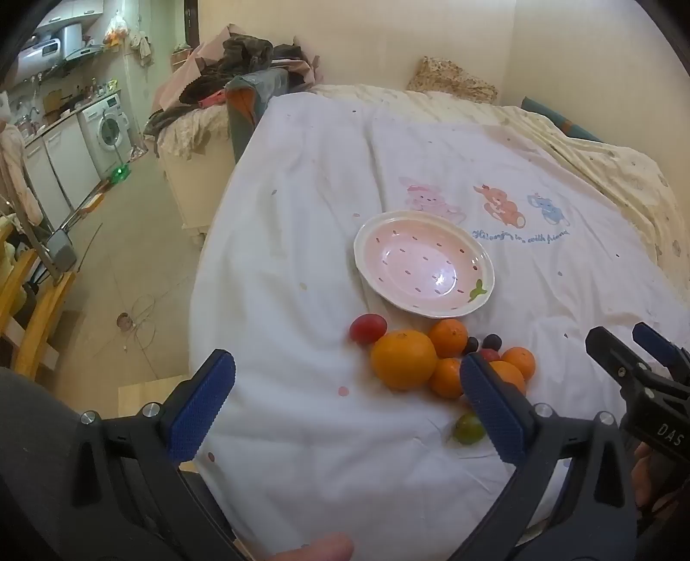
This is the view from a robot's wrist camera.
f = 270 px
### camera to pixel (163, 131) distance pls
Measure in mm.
587 millimetres

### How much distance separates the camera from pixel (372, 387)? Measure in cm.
23.8 centimetres

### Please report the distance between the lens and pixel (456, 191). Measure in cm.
50.1 centimetres

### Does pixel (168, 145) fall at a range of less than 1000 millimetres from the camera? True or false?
True

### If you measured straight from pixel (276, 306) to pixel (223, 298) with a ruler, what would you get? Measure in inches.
3.1 inches

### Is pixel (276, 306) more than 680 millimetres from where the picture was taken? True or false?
False

